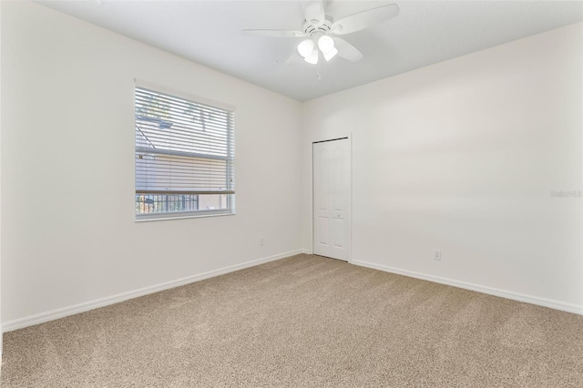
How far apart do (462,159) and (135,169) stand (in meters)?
3.64

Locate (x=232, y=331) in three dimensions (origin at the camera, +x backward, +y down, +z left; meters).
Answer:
(-2.16, 1.10, 0.47)

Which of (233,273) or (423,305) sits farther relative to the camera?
(233,273)

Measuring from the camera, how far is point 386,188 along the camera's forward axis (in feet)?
12.4

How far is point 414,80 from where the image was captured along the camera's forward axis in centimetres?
348

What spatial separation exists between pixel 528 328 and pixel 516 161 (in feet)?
5.24

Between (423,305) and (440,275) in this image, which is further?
(440,275)

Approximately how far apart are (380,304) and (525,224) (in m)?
1.70

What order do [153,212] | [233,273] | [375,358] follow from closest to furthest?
[375,358], [153,212], [233,273]

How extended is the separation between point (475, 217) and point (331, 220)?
201 cm

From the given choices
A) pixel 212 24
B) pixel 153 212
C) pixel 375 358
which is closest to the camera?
pixel 375 358

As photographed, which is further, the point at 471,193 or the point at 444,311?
the point at 471,193

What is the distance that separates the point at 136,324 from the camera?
7.39 ft

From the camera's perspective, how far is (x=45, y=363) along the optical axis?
5.71 ft

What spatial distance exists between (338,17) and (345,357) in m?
2.72

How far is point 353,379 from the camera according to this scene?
5.27 feet

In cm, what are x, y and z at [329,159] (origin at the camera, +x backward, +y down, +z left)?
(-444, -56, -62)

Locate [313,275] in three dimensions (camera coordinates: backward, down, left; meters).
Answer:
(-3.57, 1.08, -0.30)

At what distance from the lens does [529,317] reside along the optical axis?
2.39 m

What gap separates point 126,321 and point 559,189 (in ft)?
13.6

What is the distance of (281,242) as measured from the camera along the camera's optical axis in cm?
443

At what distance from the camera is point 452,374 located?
1.65 meters

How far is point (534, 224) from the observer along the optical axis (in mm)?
2703
